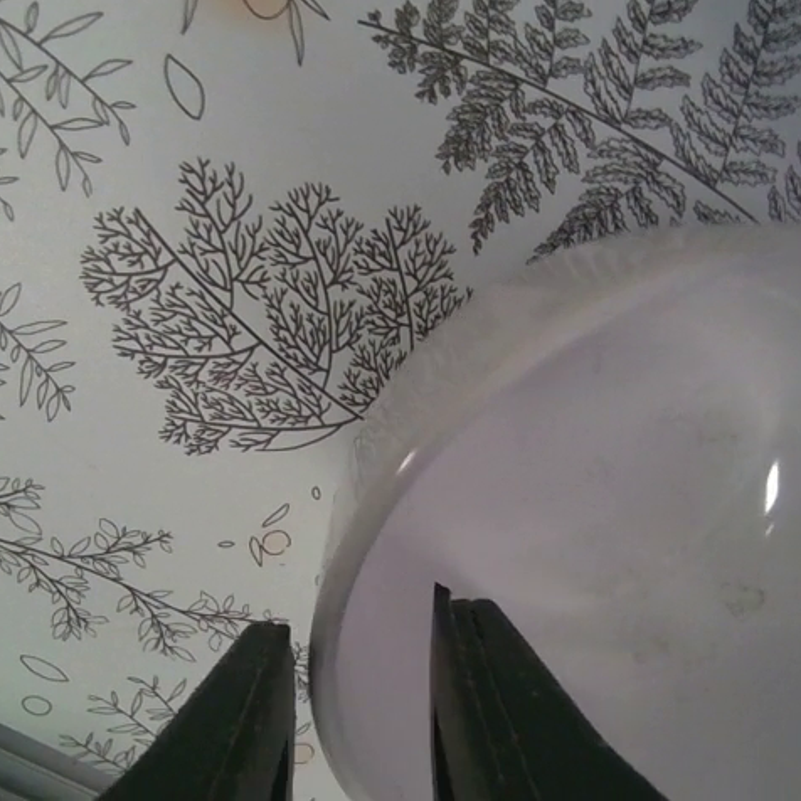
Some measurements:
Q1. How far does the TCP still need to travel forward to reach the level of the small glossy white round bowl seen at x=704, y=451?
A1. Approximately 0.048 metres

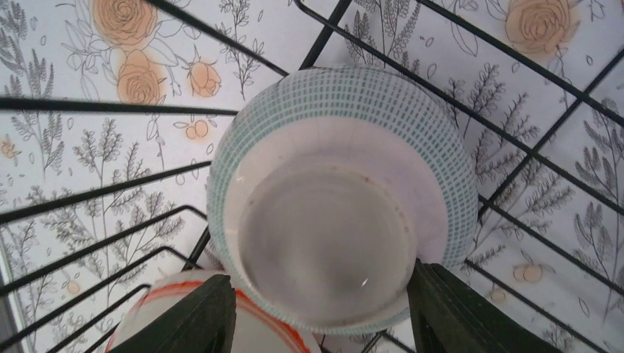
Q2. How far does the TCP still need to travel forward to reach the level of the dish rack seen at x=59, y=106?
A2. Approximately 0.109 metres

